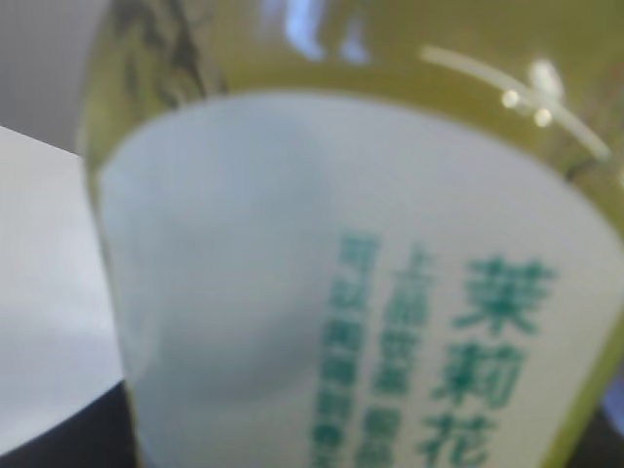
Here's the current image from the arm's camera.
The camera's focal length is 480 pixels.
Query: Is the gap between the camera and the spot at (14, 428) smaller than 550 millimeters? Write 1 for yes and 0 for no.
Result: 1
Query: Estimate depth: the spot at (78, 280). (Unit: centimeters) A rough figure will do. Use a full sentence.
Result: Looking through the camera, the spot at (78, 280) is about 48 centimeters away.
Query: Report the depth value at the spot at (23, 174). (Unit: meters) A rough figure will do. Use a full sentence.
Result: In this image, the depth of the spot at (23, 174) is roughly 0.57 meters.
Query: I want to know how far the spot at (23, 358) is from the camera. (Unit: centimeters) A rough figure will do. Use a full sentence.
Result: The camera sees the spot at (23, 358) at a depth of 39 centimeters.
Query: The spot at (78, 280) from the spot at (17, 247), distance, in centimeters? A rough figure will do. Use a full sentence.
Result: The distance of the spot at (78, 280) from the spot at (17, 247) is about 7 centimeters.
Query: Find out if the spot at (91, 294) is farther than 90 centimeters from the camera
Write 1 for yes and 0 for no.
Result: 0
